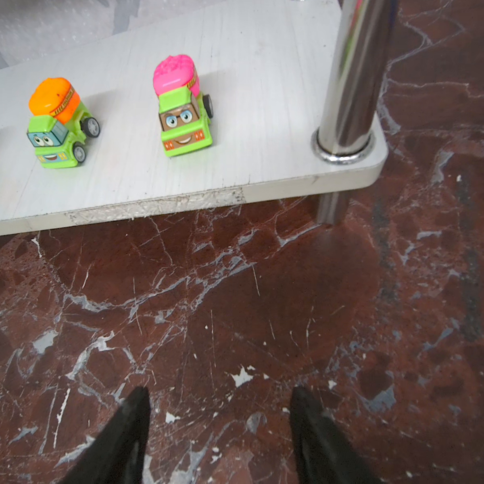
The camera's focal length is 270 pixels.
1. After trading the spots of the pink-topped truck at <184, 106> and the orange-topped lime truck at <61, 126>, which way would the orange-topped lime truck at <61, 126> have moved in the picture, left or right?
right
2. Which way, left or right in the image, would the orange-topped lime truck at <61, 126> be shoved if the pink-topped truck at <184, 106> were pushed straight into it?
left
